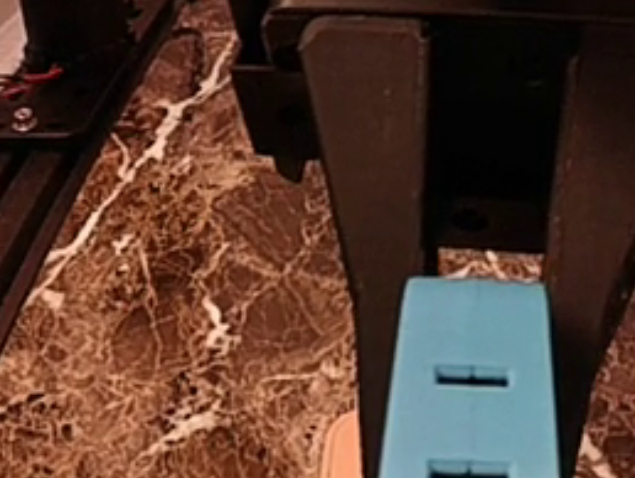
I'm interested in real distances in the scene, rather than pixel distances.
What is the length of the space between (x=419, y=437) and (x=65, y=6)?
0.429 metres

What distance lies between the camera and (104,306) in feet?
1.069

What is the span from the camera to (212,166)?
15.79 inches

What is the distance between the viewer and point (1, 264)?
0.350 metres

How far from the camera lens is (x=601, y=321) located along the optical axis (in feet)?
0.356

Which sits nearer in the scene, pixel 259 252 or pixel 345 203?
pixel 345 203

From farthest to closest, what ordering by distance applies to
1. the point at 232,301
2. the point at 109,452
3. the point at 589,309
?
1. the point at 232,301
2. the point at 109,452
3. the point at 589,309

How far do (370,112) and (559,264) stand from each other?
3.5 cm

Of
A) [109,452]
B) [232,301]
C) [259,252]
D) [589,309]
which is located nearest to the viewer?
[589,309]

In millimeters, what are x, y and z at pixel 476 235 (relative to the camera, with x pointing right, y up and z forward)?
(32, 1, 170)

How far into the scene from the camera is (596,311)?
0.109 meters

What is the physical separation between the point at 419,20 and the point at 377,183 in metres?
0.028

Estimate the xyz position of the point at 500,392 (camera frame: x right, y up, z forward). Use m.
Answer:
(0.019, -0.016, 0.085)

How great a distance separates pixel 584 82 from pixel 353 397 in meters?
0.184

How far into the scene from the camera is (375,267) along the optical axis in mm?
117

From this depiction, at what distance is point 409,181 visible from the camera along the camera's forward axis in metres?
0.119

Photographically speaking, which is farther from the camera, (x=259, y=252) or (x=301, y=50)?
(x=259, y=252)

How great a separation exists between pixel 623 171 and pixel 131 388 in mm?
218

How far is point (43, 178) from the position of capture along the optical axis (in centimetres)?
40.0

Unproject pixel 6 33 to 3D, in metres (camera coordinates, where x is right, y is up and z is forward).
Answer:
(-0.217, 0.139, 0.546)

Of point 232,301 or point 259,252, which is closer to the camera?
point 232,301

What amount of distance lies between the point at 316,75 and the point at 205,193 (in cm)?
26.4

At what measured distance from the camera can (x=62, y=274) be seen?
344mm
